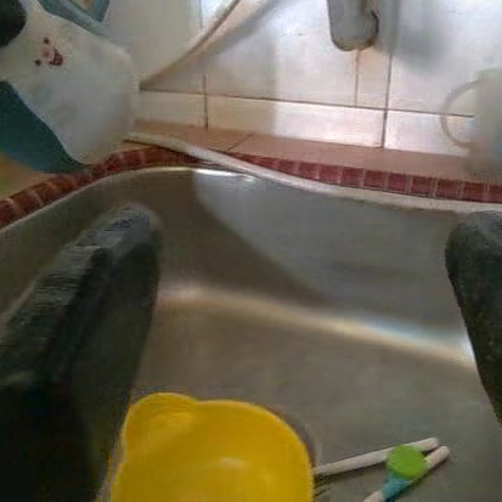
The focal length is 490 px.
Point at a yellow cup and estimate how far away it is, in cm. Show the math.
Position in the image: (204, 466)
Endpoints: (122, 447), (305, 447)
Size in pixels = 305 - 122 = 183 px
True size: about 10.3 cm
Distance = focal length * true size / size in pixels = 490 * 10.3 / 183 = 27.6 cm
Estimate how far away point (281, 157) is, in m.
0.449
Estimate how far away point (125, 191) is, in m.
0.446
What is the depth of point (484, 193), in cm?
37.2
